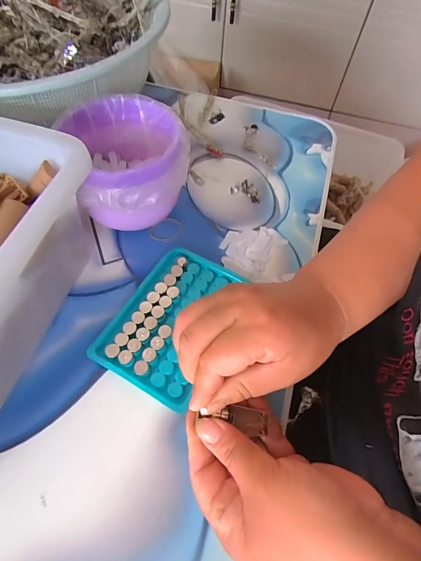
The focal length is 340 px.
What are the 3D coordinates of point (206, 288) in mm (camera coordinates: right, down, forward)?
(-4, 8, 313)

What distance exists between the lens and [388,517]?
17.6 cm

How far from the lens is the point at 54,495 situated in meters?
0.23

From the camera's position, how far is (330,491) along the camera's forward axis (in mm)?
176

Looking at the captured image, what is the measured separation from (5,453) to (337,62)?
1304 mm

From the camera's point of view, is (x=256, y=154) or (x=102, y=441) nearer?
(x=102, y=441)

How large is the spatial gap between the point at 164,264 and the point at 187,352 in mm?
129

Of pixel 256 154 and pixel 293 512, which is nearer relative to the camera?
pixel 293 512

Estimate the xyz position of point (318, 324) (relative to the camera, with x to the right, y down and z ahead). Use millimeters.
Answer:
(69, 28, 215)

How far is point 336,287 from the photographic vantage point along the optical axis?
241 millimetres

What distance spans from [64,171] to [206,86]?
102.9 cm

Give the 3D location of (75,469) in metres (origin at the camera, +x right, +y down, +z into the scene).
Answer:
(-0.096, 0.134, 0.240)

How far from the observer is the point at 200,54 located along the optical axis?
107.5cm

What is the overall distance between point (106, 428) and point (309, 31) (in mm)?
1157

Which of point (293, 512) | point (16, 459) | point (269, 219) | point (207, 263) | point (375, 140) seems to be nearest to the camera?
point (293, 512)

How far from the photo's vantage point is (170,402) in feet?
0.84

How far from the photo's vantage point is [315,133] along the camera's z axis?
1.478ft

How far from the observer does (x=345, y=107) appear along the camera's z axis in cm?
111.2

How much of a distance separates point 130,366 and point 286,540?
16.0cm

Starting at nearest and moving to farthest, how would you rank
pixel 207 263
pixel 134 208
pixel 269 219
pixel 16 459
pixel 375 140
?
1. pixel 16 459
2. pixel 134 208
3. pixel 207 263
4. pixel 269 219
5. pixel 375 140

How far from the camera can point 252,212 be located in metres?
0.37

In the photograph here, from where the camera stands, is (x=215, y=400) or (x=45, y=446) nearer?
(x=215, y=400)

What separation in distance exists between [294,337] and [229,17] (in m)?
1.10
